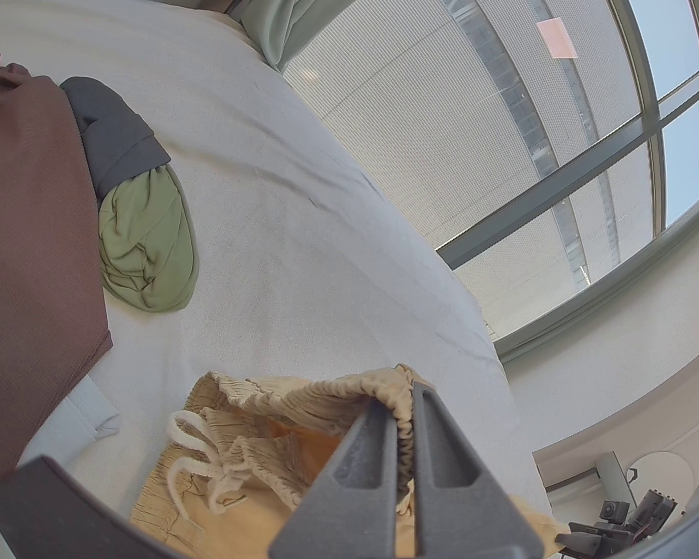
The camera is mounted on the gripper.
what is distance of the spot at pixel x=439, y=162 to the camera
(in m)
1.168 m.
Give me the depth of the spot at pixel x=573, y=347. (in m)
1.462 m.
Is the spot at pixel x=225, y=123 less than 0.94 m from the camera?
Yep.
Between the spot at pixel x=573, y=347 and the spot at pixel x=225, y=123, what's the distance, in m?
2.261 m.
